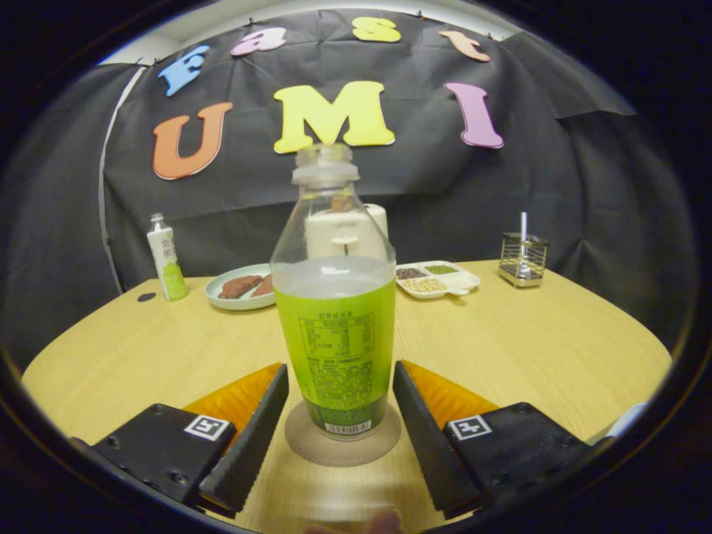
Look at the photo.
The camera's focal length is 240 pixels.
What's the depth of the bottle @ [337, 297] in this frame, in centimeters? Roughly 9 centimeters.
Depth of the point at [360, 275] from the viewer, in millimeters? Looks like 98 millimeters.
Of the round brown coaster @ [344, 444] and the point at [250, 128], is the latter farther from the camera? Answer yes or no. yes
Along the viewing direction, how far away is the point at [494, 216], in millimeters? I'd estimate 614 millimeters.
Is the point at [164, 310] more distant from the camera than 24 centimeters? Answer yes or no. yes
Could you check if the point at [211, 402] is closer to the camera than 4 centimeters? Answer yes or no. no
